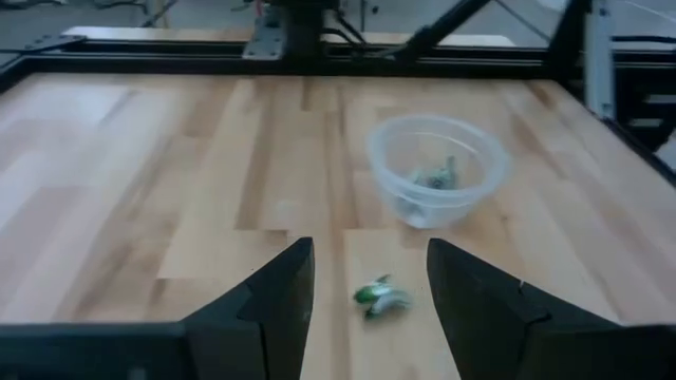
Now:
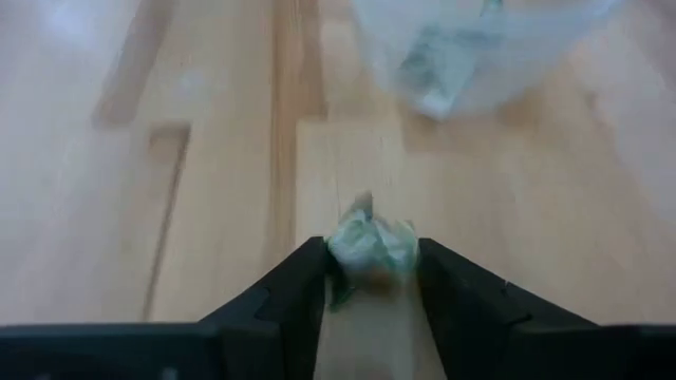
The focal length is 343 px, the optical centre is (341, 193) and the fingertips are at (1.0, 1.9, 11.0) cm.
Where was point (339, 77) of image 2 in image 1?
[365, 204]
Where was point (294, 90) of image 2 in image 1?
[340, 210]
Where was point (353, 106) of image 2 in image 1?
[373, 220]
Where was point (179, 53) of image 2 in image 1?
[275, 188]
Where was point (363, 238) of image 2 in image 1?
[383, 286]
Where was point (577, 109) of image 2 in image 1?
[495, 225]
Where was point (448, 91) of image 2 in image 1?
[424, 214]
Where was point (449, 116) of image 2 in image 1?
[424, 227]
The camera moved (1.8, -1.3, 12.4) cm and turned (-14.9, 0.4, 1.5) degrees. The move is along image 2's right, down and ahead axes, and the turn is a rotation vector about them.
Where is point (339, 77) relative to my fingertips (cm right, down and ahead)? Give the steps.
Match in image 1: (365, 204)
Lens distortion: small
Without the rotation = (365, 204) rotated by (14.9, -0.4, -1.5) degrees = (362, 113)
Parallax in y = 113 - 77 = 36 px
Pixels from centre = 113 - 193 = -80 px
Depth = (focal length * move down - pixels from centre * move ahead) / parallax = (343 * (-1.3) - (-80) * 12.4) / 36 = (-445.9 - (-992)) / 36 = 546.1 / 36 = 15.2 cm
Right of the camera = (x - centre x) * depth / focal length = (339 - 341) * 15.2 / 343 = -0.1 cm
Down from the camera = (y - centre y) * depth / focal length = (77 - 193) * 15.2 / 343 = -5.1 cm
Offset = (right, down, depth) - fingertips = (-0.1, -5.1, 15.2) - (1.0, 1.9, 11.0) = (-1.1, -7.0, 4.2) cm
Would the fingertips close on that exact spot? no
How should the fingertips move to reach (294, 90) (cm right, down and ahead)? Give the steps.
Match in image 1: (340, 210)
Lens distortion: small
Without the rotation = (340, 210) rotated by (14.9, -0.4, -1.5) degrees = (337, 120)
Parallax in x = 337 - 294 = 43 px
Pixels from centre = 337 - 341 = -4 px
Depth = (focal length * move right - pixels from centre * move ahead) / parallax = (343 * 1.8 - (-4) * 12.4) / 43 = (617.4 - (-49.6)) / 43 = 667 / 43 = 15.5 cm
Right of the camera = (x - centre x) * depth / focal length = (294 - 341) * 15.5 / 343 = -2.1 cm
Down from the camera = (y - centre y) * depth / focal length = (90 - 193) * 15.5 / 343 = -4.7 cm
Offset = (right, down, depth) - fingertips = (-2.1, -4.7, 15.5) - (1.0, 1.9, 11.0) = (-3.1, -6.6, 4.5) cm
Would the fingertips close on that exact spot? no
